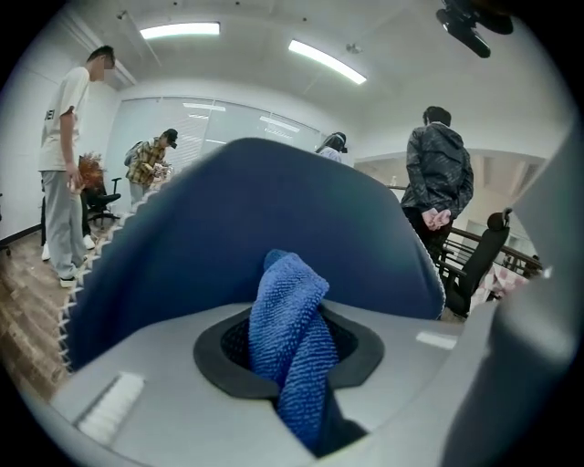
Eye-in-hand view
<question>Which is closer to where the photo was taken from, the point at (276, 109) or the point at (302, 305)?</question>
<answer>The point at (302, 305) is closest.</answer>
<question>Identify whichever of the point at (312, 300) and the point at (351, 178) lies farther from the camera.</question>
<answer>The point at (351, 178) is deeper.</answer>
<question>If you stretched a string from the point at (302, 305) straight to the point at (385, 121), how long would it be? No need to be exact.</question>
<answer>Roughly 3.69 m.</answer>
